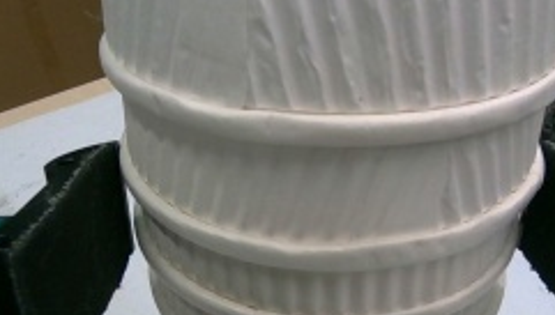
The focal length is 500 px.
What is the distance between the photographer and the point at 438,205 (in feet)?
0.208

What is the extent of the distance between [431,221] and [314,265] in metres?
0.016

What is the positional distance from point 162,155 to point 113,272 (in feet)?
0.132

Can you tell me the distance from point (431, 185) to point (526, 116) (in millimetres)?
15

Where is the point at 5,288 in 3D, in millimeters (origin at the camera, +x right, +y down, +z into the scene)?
(-37, 18, 66)

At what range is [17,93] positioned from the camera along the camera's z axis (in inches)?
70.92

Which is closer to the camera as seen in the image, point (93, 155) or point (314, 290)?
point (314, 290)

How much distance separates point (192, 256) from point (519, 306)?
301mm

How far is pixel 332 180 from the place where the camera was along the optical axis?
5.9 cm

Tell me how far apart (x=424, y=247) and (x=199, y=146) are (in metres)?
0.032

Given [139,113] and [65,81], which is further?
[65,81]

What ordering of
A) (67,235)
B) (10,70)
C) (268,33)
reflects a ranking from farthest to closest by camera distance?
(10,70), (67,235), (268,33)

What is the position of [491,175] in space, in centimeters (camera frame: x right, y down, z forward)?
(2.8, 0.2, 6.6)

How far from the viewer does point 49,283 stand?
0.239 ft

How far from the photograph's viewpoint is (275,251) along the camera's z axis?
0.063m

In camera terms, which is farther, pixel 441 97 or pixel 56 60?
pixel 56 60

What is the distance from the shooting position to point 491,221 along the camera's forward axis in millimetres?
68

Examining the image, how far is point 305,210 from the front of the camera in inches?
2.40

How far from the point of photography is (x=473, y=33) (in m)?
0.055

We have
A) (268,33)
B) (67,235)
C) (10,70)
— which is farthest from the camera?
(10,70)

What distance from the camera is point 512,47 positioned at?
0.191 feet

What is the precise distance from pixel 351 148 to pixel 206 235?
0.075 ft

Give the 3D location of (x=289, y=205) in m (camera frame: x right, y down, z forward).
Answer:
(0.001, 0.006, 0.061)
